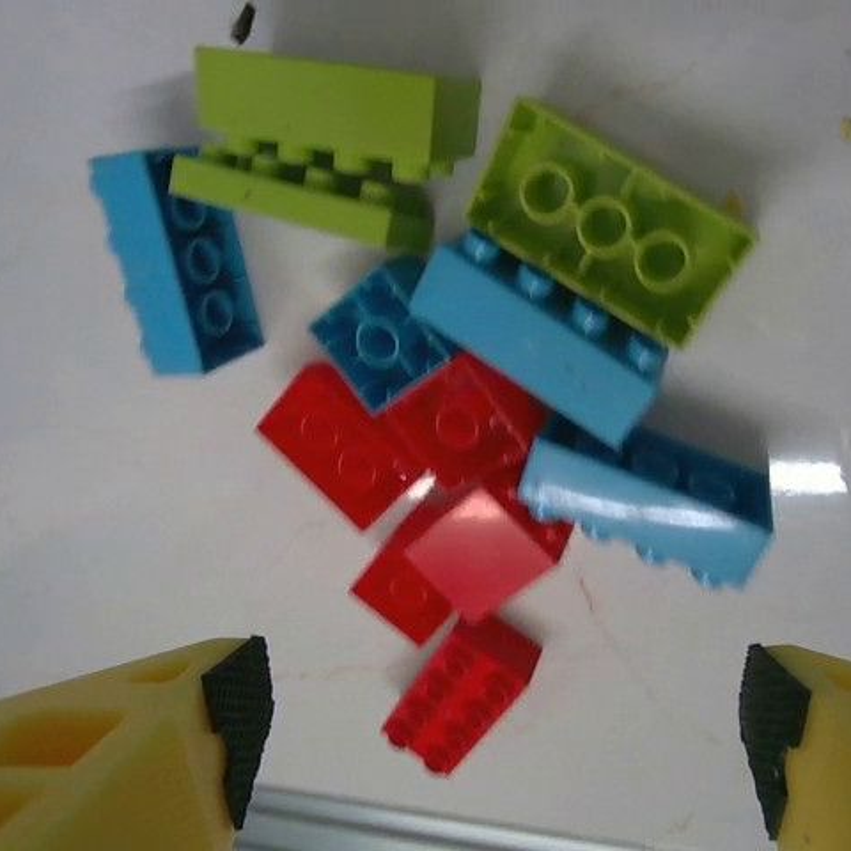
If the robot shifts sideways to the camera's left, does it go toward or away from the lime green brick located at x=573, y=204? away from
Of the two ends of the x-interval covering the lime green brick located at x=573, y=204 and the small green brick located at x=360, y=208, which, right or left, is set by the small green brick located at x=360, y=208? left
